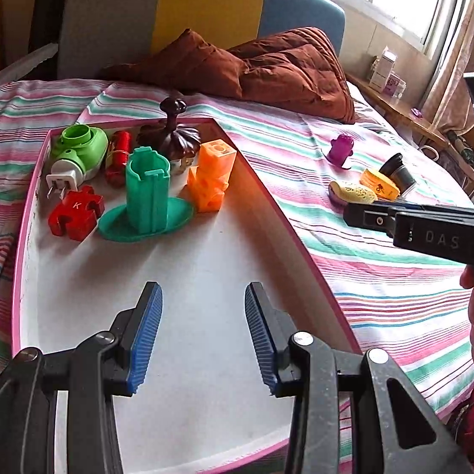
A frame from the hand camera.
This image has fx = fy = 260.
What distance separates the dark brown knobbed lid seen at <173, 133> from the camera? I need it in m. Looks like 0.233m.
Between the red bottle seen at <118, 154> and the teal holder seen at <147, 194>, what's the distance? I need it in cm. Around 8.1cm, point to point.
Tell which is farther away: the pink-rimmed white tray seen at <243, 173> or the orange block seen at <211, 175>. That's the pink-rimmed white tray.
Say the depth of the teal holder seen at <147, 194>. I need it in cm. Roughly 16.3cm.
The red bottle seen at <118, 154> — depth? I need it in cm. It's 21.9cm away.
